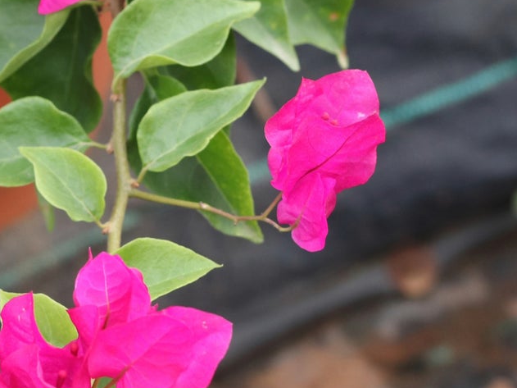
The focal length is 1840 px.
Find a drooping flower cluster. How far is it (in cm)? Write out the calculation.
Location: (323, 149)
Edge pixels: (294, 239), (351, 69)
Span in the image = √((351 − 294)² + (239 − 69)²) = 179 px
Real span ≈ 4.6 cm
Distance = focal length × real span / span in the image = 1840 × 4.6 / 179 = 47.3 cm
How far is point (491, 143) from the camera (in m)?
0.97
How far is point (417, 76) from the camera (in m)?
1.00
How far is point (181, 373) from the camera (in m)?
0.45
